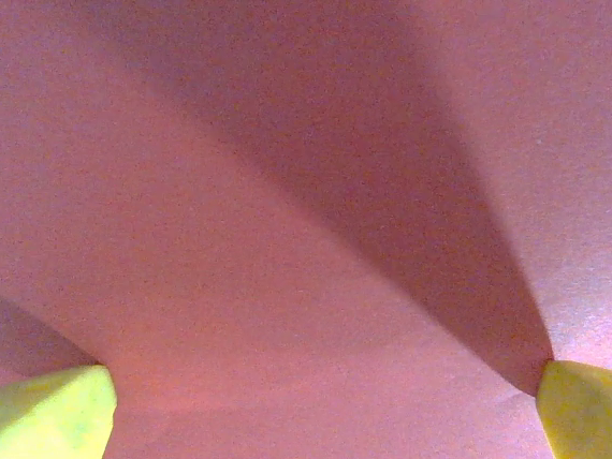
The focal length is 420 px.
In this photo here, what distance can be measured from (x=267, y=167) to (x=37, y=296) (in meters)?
0.053

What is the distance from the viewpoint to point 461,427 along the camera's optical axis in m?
0.096

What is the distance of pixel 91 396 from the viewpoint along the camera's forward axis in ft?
0.285

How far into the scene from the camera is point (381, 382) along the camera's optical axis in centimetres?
9.0

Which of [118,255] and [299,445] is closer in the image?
[118,255]

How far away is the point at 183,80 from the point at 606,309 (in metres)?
0.087

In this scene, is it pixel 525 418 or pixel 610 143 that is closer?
pixel 610 143

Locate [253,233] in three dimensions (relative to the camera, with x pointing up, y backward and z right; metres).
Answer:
(-0.001, -0.074, -0.009)

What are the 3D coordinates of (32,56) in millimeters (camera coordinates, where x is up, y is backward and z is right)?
(25, -62, -40)

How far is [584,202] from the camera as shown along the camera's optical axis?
0.230 ft

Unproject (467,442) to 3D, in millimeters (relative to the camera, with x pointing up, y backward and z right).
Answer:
(-51, -98, 38)

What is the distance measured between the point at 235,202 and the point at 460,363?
5.7 cm

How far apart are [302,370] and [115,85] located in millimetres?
64

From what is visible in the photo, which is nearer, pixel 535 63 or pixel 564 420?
pixel 535 63

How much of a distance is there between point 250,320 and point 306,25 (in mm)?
54

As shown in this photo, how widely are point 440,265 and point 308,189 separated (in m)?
0.028

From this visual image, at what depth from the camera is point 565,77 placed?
2.41 inches

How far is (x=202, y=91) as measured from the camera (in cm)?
6.4

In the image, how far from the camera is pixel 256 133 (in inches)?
2.61

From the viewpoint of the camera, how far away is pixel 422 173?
0.069 meters

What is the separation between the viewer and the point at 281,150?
0.221ft
